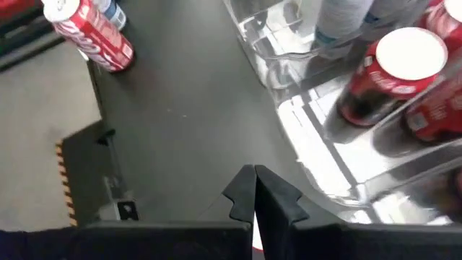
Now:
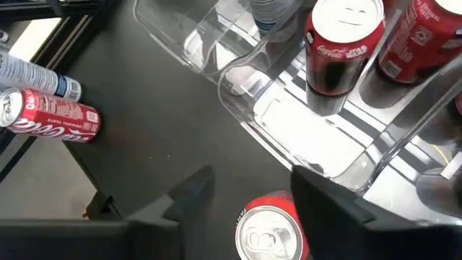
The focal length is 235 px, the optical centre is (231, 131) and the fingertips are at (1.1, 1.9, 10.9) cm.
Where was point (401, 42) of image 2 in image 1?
[440, 100]
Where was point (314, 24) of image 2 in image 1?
[377, 52]
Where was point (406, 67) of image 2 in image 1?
[432, 124]
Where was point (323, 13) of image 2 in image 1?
[390, 45]
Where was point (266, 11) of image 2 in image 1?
[333, 25]
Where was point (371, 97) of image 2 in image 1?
[381, 143]
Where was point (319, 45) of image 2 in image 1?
[374, 71]
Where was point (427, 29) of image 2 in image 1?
out of view
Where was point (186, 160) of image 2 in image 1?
[199, 126]
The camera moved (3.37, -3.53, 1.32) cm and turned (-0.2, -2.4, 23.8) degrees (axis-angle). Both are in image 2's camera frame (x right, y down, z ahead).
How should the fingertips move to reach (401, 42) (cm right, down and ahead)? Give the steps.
Match in image 1: (440, 100)
Lens distortion: small
With the camera's turn undone = (440, 100) rotated by (0.2, 2.4, -23.8) degrees = (426, 11)
Shift in y = 11 - 42 = -31 px
Pixels from centre = 11 - 131 = -120 px
Depth = (focal length * move down - pixels from centre * move ahead) / shift = (235 * (-3.53) - (-120) * 1.32) / (-31) = (-829.55 - (-158.4)) / (-31) = -671.15 / (-31) = 21.6 cm
Right of the camera ~ 15.8 cm
Down from the camera ~ -8.3 cm
From the fingertips = (right, down, depth) - fingertips = (15.8, -8.3, 21.6) - (1.1, 1.9, 10.9) = (14.7, -10.2, 10.7) cm
Between the fingers? no
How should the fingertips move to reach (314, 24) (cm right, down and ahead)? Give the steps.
Match in image 1: (377, 52)
Lens distortion: small
With the camera's turn undone = (377, 52) rotated by (0.2, 2.4, -23.8) degrees = (345, -6)
Shift in x = 345 - 314 = 31 px
Pixels from centre = 345 - 231 = 114 px
Depth = (focal length * move right - pixels from centre * move ahead) / shift = (235 * 3.37 - 114 * 1.32) / 31 = (791.95 - 150.48) / 31 = 641.47 / 31 = 20.7 cm
Right of the camera = (x - centre x) * depth / focal length = (314 - 231) * 20.7 / 235 = 7.3 cm
Down from the camera = (y - centre y) * depth / focal length = (24 - 131) * 20.7 / 235 = -9.4 cm
From the fingertips = (right, down, depth) - fingertips = (7.3, -9.4, 20.7) - (1.1, 1.9, 10.9) = (6.2, -11.3, 9.8) cm
Between the fingers? no
